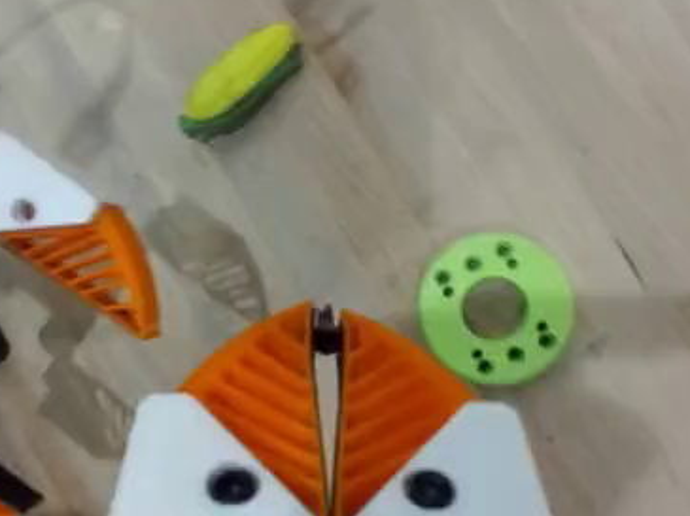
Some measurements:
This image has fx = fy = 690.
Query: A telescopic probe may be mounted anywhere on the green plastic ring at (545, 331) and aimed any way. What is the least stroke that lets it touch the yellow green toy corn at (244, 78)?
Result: About 14.5 centimeters
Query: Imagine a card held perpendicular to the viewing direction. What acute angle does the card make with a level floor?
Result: About 9°
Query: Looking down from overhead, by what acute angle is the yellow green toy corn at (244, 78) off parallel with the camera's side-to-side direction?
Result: About 44°
